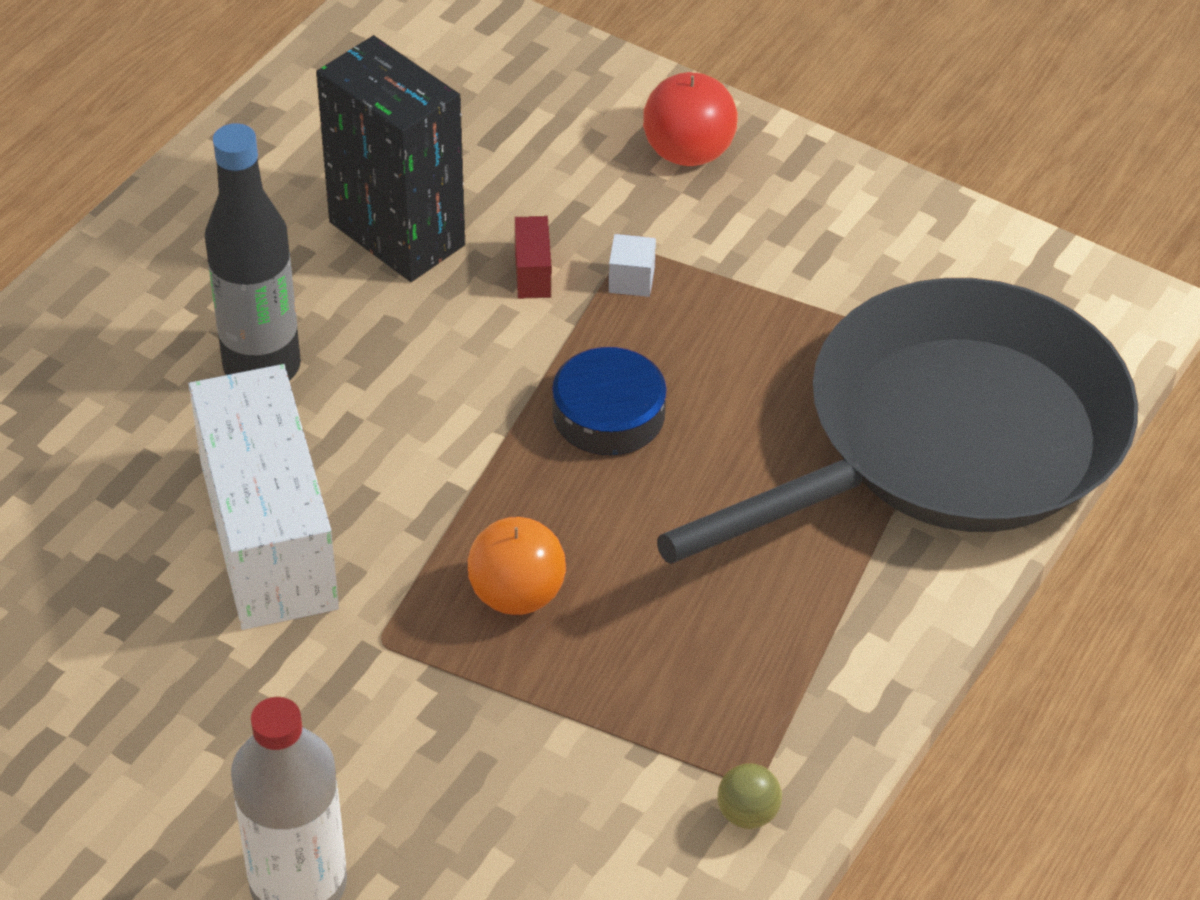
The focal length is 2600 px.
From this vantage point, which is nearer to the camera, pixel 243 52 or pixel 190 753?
pixel 190 753

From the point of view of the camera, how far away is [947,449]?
194.1cm

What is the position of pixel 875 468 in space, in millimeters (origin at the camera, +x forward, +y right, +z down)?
(1928, 204, 14)

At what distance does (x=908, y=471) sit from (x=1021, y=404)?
11.3 centimetres

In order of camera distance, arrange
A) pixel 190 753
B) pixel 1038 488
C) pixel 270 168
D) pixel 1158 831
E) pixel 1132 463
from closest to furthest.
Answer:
pixel 190 753
pixel 1038 488
pixel 270 168
pixel 1158 831
pixel 1132 463

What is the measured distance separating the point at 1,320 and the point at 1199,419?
5.099 feet

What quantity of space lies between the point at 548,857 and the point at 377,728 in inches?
6.12

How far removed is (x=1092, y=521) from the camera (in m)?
2.94

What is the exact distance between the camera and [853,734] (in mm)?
1779

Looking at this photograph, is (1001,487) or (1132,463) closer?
(1001,487)

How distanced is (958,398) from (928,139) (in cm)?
143.4

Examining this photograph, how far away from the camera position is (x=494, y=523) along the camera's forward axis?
182.4cm

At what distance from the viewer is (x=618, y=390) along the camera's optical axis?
6.342 feet

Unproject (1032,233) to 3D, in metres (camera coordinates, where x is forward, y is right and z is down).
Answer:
(2.101, 0.349, -0.175)

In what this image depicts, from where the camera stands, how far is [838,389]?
1960mm

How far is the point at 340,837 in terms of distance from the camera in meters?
1.65

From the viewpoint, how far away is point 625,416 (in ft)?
6.29
